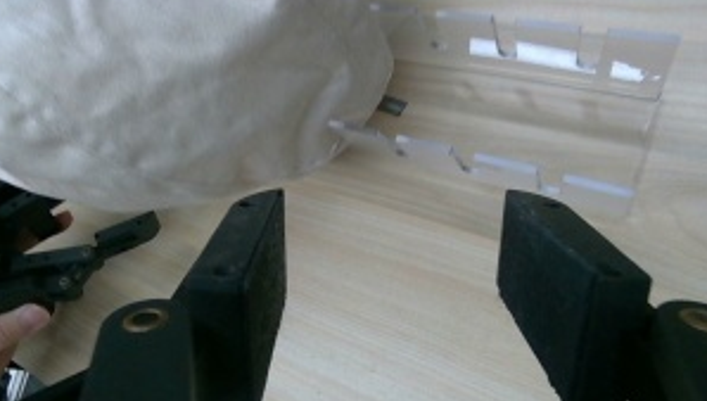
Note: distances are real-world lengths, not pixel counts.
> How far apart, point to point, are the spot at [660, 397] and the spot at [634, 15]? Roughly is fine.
10 in.
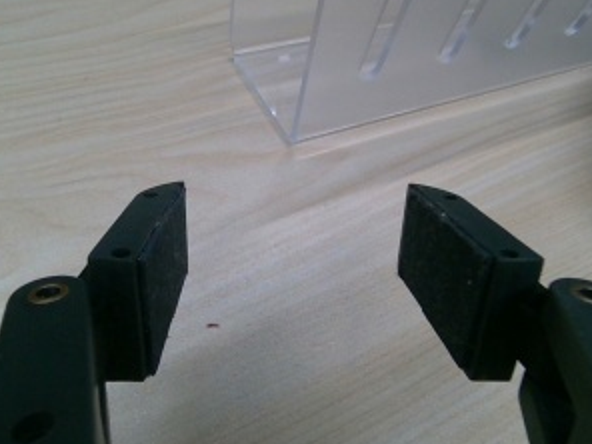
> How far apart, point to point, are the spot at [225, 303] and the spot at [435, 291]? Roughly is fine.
3 in.
